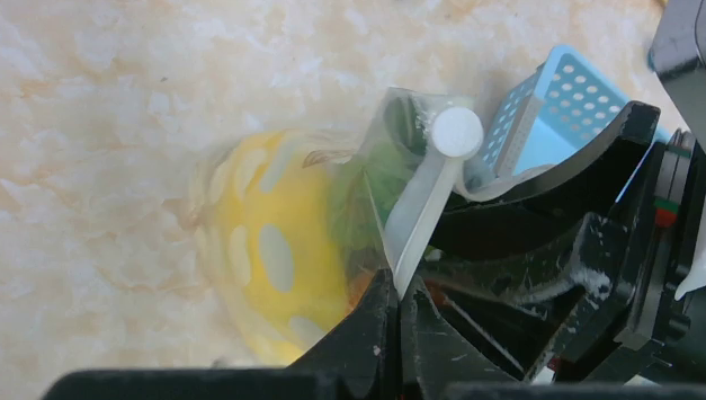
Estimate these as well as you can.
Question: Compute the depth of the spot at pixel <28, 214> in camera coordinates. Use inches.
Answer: approximately 12.4 in

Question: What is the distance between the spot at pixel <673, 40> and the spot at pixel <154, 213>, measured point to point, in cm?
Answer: approximately 32.0 cm

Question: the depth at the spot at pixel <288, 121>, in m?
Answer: approximately 0.389 m

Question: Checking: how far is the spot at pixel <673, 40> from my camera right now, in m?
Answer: approximately 0.094 m

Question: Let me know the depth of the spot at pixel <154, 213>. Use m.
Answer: approximately 0.341 m

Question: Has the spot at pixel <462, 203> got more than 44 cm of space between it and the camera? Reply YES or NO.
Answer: NO

